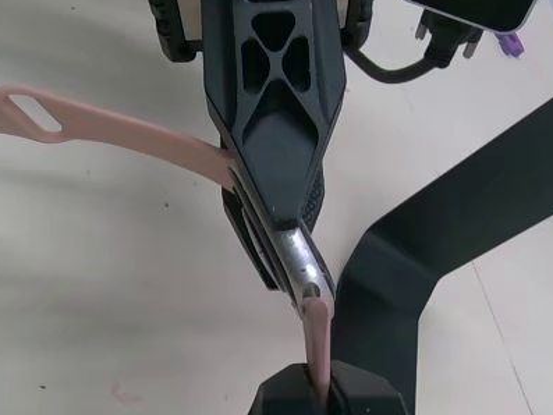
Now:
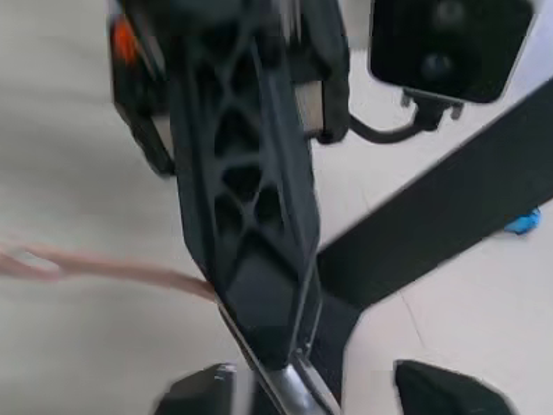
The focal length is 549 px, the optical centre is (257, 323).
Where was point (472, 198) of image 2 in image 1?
out of view
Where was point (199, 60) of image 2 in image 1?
out of view
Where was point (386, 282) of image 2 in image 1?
[466, 248]
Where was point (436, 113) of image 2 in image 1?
moved
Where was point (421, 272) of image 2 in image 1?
[507, 237]
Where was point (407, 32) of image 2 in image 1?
out of view
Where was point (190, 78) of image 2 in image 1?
out of view
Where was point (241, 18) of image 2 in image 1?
out of view
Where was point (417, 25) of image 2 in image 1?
out of view
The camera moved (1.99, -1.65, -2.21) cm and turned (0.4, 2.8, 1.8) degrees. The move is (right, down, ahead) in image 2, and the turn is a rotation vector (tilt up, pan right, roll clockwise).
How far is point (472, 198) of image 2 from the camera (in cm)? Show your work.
Match in image 1: out of view, so can't triangulate
Estimated depth ≈ 24.4 cm
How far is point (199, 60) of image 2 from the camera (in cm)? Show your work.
Match in image 1: out of view, so can't triangulate
Estimated depth ≈ 11.8 cm
